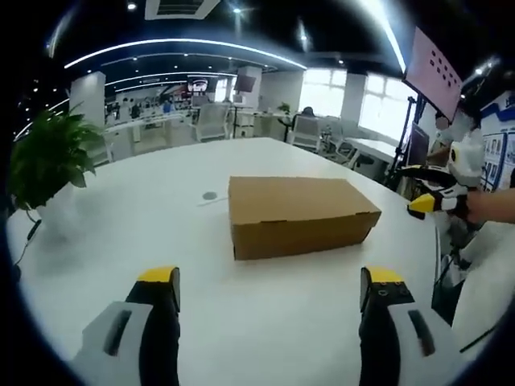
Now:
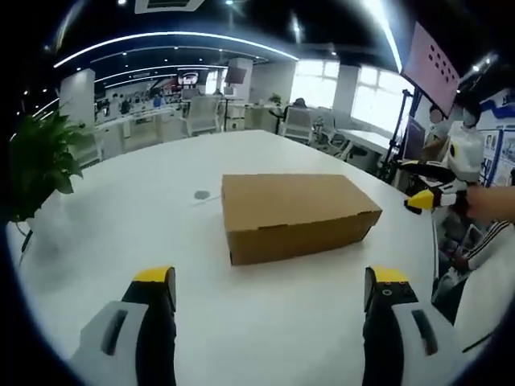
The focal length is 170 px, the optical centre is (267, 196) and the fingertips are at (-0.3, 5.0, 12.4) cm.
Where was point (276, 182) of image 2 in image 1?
[281, 184]
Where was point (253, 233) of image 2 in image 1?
[256, 227]
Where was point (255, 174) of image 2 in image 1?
[261, 177]
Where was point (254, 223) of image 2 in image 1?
[257, 218]
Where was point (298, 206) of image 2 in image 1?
[300, 205]
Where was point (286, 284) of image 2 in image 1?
[287, 279]
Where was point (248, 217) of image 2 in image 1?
[251, 213]
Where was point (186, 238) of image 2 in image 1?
[193, 235]
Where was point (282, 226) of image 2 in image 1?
[282, 221]
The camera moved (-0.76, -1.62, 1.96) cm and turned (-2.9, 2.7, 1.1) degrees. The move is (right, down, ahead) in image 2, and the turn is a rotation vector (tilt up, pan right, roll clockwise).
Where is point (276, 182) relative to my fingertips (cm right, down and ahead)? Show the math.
Same point in image 1: (281, 184)
Lens distortion: small
Corrected for the turn = (281, 184) rotated by (2.9, -2.7, -1.1) degrees = (273, 175)
Disparity in y = 175 - 182 = -7 px, too small to triangulate
Depth ≈ 32.6 cm
Right of the camera ≈ 1.8 cm
Down from the camera ≈ -2.5 cm
From the fingertips = (right, down, depth) - fingertips = (1.8, -2.5, 32.6) - (-0.3, 5.0, 12.4) = (2.1, -7.5, 20.2) cm
Would the fingertips close on that exact spot? no
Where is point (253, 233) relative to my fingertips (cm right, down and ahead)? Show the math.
Same point in image 1: (256, 227)
Lens distortion: small
Corrected for the turn = (256, 227) rotated by (2.9, -2.7, -1.1) degrees = (249, 219)
Disparity in y = 219 - 233 = -14 px
Pixels from centre = 219 - 196 = 23 px
Depth = (focal length × move down - pixels from centre × move ahead) / disparity = (170 × (-1.62) - 23 × 1.96) / (-14) = (-275.4 - 45.08) / (-14) = -320.48 / (-14) = 22.9 cm
Right of the camera = (x - centre x) × depth / focal length = (253 - 267) × 22.9 / 170 = -1.9 cm
Down from the camera = (y - centre y) × depth / focal length = (233 - 196) × 22.9 / 170 = 5.0 cm
From the fingertips = (right, down, depth) - fingertips = (-1.9, 5.0, 22.9) - (-0.3, 5.0, 12.4) = (-1.6, 0.0, 10.5) cm
Would the fingertips close on that exact spot? no
